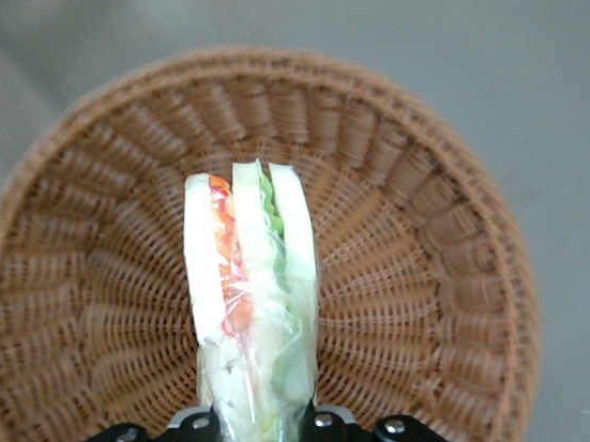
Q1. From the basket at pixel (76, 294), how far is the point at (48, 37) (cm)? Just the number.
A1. 16.9

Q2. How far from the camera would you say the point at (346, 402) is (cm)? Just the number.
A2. 24.7

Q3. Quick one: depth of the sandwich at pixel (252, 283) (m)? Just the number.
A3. 0.137

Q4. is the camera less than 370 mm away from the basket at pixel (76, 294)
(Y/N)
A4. Y.

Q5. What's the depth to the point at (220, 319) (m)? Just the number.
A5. 0.132

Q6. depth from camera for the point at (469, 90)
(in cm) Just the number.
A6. 26.6

